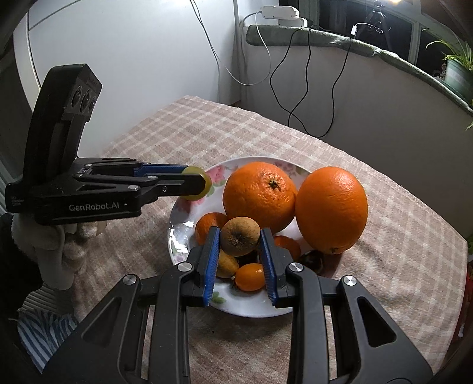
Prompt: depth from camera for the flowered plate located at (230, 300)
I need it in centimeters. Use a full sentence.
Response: Relative to the camera, the flowered plate located at (230, 300) sits at a depth of 12.7 cm.

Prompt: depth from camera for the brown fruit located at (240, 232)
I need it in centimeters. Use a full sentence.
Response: Relative to the camera, the brown fruit located at (240, 232) sits at a depth of 11.0 cm.

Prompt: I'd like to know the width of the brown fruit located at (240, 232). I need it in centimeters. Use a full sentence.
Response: The physical width of the brown fruit located at (240, 232) comes out to 2.5 cm.

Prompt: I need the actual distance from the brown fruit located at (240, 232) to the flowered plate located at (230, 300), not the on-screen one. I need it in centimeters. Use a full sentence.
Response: The estimated distance from the flowered plate located at (230, 300) to the brown fruit located at (240, 232) is 6.6 cm.

